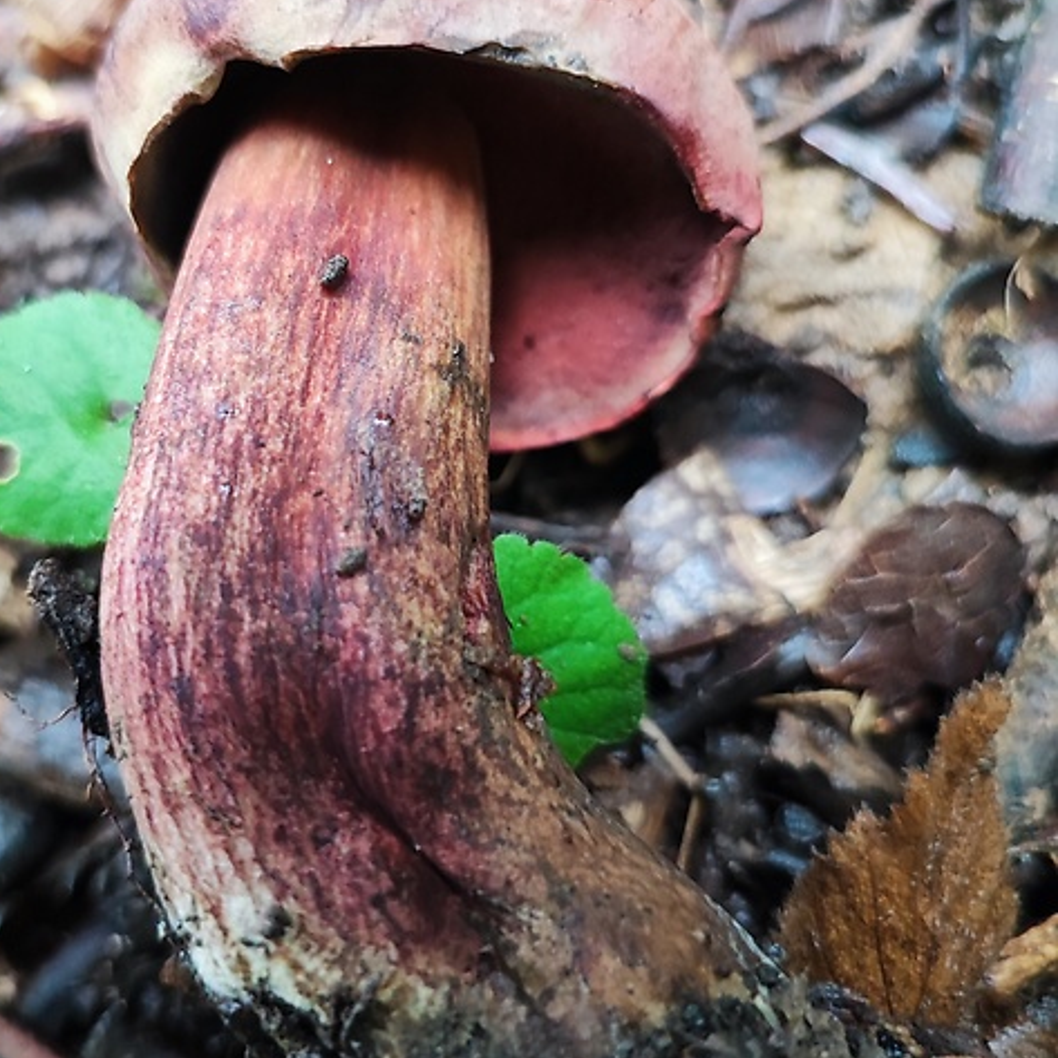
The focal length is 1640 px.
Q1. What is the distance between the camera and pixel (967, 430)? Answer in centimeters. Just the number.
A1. 16.0

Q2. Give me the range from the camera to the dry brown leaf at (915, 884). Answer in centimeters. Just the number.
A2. 13.0

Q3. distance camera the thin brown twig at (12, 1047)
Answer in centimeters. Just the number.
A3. 14.6

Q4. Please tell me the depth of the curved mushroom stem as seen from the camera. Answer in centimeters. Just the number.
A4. 12.4

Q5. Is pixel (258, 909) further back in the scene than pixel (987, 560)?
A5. no

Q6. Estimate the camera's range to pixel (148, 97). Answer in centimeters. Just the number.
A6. 13.7

